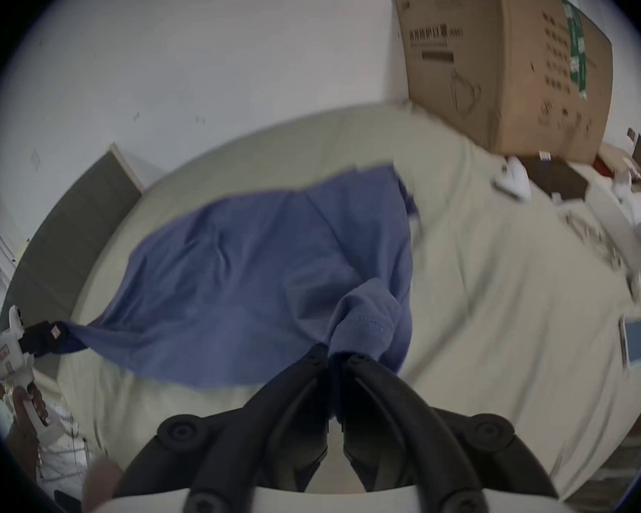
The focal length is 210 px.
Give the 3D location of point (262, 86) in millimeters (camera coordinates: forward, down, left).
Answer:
(672, -697, 250)

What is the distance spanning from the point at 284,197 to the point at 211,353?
221 mm

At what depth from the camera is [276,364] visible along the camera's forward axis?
0.591ft

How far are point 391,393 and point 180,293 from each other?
11.77 inches

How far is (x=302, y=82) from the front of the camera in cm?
67.5

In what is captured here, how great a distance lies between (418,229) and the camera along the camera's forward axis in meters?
0.247

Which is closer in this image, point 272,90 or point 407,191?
point 407,191

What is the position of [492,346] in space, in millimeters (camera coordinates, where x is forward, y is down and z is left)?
(142, 84, -158)

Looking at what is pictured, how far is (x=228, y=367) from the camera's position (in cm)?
18.9

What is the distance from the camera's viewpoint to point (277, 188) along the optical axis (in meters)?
0.396

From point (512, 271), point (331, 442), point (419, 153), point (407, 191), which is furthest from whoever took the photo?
point (419, 153)

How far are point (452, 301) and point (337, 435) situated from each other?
6.50 inches

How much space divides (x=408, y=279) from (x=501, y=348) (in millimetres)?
119

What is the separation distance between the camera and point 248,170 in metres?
0.507

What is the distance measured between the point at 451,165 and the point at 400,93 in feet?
2.173

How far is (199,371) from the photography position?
0.628 feet

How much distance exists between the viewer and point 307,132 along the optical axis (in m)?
0.588

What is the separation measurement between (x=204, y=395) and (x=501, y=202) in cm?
47.1

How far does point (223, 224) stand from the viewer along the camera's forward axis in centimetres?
29.6

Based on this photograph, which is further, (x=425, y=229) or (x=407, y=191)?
(x=407, y=191)

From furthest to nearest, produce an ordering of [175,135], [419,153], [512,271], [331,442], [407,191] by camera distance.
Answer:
[175,135] > [419,153] > [407,191] > [512,271] > [331,442]

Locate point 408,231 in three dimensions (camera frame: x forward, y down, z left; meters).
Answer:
(0.225, -0.028, -0.098)

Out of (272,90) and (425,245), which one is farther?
(272,90)
